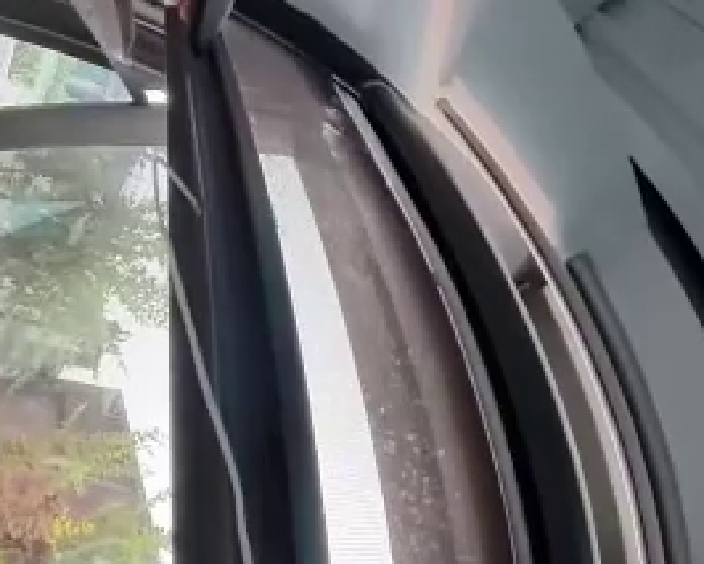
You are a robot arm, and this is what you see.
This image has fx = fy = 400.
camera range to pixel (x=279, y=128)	50.6 cm
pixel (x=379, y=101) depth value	50.7 cm
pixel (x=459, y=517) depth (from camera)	25.7 cm
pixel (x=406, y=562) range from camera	25.9 cm
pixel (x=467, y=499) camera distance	26.0 cm
